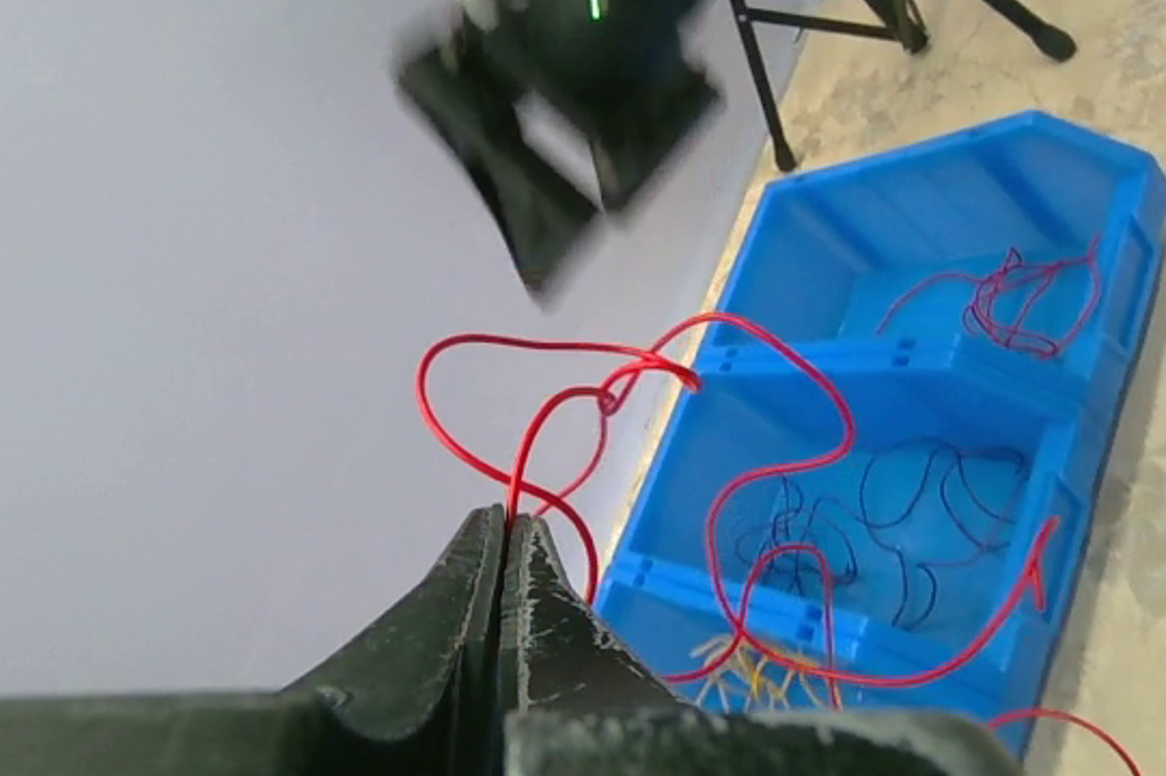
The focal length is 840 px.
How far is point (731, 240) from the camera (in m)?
0.84
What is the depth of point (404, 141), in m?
0.71
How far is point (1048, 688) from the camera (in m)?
0.42
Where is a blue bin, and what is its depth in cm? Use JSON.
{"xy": [845, 238], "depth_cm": 62.9}
